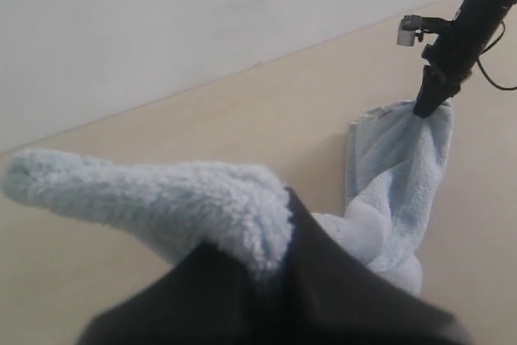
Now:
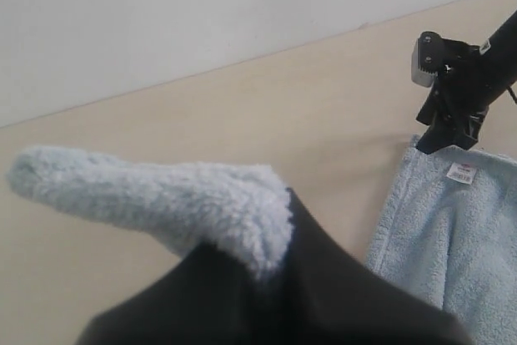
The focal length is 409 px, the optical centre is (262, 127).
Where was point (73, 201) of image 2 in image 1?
moved
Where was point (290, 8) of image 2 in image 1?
[184, 54]
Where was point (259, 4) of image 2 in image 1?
[152, 52]
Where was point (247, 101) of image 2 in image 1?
[147, 147]
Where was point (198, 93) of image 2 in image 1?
[96, 142]
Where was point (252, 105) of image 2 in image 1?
[153, 150]
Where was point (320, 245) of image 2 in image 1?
on the gripper
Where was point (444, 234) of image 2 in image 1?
hidden
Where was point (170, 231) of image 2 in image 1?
on the gripper
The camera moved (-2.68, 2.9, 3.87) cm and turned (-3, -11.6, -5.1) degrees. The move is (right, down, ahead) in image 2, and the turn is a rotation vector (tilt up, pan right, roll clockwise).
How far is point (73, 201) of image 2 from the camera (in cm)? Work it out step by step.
Same point in image 1: it moved, so can't triangulate
Estimated depth ≈ 10.2 cm
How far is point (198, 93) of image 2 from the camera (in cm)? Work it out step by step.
Same point in image 1: (96, 142)
Lens distortion: small
With the camera's turn undone = (96, 142) rotated by (3, 11.6, 5.1) degrees = (186, 110)
Disparity in y = 110 - 93 = 17 px
Pixels from centre = 110 - 127 = -17 px
Depth = (focal length · move down - pixels from centre · move ahead) / disparity = (409 · 2.9 - (-17) · 3.87) / 17 = (1186.1 - (-65.79)) / 17 = 1251.89 / 17 = 73.6 cm
